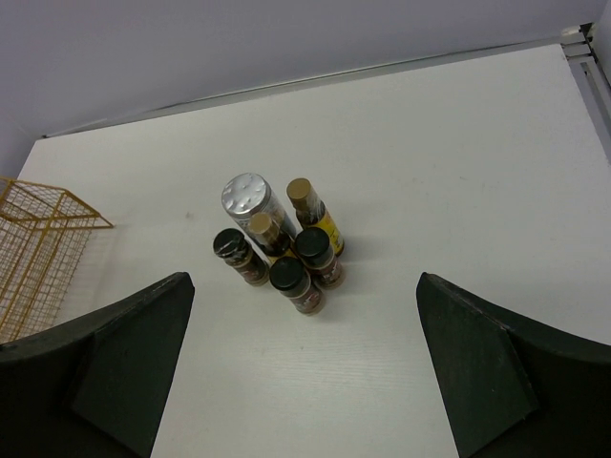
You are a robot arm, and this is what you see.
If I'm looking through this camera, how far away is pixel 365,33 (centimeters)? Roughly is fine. Around 67 cm
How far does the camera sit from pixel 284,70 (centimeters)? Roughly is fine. Around 75 cm
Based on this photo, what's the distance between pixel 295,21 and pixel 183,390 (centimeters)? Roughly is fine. Around 62 cm
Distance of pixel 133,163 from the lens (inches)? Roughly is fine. Around 30 in
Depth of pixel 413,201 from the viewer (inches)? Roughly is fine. Around 21 in
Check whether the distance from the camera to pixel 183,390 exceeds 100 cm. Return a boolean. False
